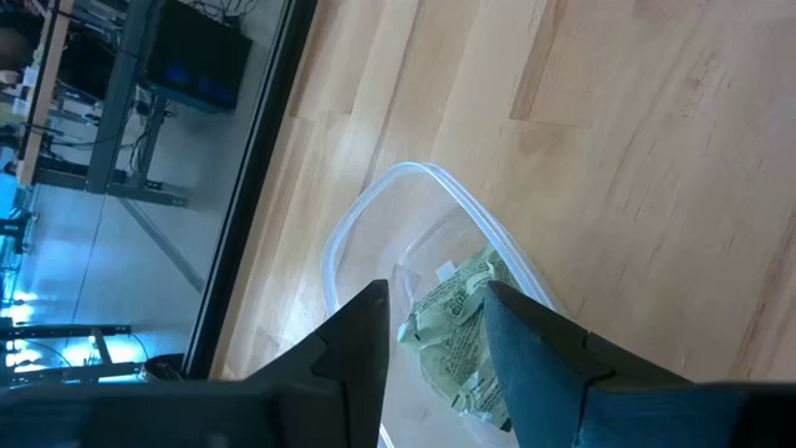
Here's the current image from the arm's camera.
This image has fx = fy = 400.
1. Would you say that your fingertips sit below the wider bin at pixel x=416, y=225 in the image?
Yep.
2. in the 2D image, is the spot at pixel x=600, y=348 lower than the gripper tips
Yep.
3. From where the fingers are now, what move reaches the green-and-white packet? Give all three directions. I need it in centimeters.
right 0.7, down 4.2 and forward 4.5
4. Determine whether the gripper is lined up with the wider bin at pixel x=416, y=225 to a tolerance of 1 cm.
Nope.
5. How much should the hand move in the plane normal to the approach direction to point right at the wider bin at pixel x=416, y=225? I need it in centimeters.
left 0.2 and down 2.5
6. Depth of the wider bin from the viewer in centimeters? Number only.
23.8
